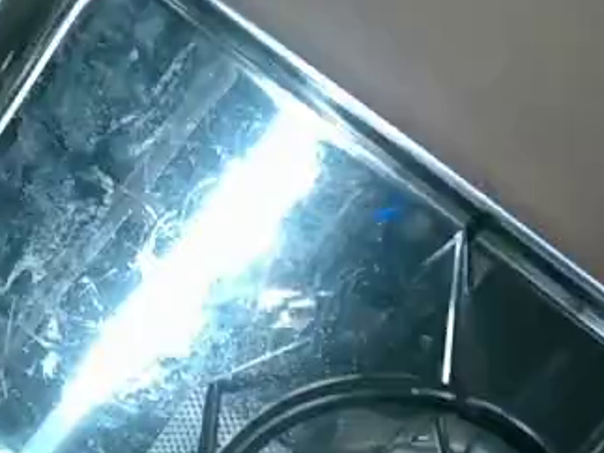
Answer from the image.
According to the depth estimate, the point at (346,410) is 0.256 m from the camera.
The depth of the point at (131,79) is 0.264 m.
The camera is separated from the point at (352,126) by 0.252 m.
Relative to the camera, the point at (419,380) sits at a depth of 0.252 m.
